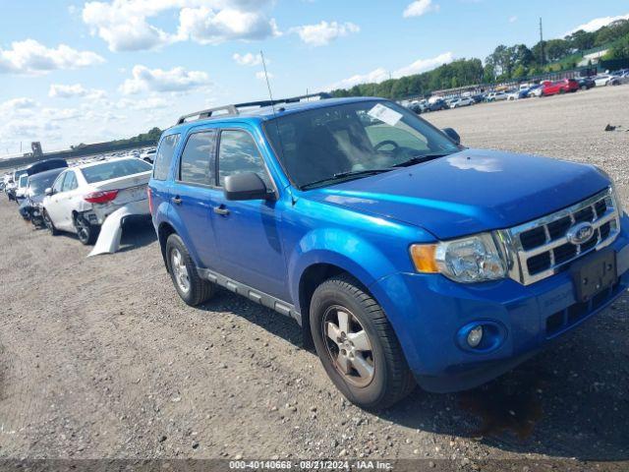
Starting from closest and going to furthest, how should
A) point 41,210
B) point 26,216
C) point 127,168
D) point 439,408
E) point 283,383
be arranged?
point 439,408 < point 283,383 < point 127,168 < point 41,210 < point 26,216

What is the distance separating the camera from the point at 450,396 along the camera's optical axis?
11.4ft

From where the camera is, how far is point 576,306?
119 inches

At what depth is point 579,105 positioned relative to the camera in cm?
3048

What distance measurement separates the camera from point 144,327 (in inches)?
224

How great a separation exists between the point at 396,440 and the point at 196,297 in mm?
3301

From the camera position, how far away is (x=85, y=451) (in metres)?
3.55

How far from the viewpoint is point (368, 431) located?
3.27 m

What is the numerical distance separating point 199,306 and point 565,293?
415 centimetres

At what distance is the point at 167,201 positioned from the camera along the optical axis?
5.61m

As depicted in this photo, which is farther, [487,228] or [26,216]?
[26,216]

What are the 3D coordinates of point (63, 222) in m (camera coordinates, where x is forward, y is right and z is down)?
(12.05, -5.79, -0.31)

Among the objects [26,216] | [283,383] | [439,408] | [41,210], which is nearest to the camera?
[439,408]

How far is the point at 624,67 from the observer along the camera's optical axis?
78.8 m

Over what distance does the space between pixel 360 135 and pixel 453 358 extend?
6.98 feet

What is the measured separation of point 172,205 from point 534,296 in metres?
3.85

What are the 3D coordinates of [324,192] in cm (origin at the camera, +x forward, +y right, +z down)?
(354, 7, -30)

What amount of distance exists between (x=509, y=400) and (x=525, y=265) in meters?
1.02

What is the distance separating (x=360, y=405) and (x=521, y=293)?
4.32 ft

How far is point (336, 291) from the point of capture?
3.26 meters

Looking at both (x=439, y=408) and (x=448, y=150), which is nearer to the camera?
(x=439, y=408)

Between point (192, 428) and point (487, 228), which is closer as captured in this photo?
point (487, 228)

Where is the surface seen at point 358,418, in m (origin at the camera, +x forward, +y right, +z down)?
(3.42, 0.29, 1.19)
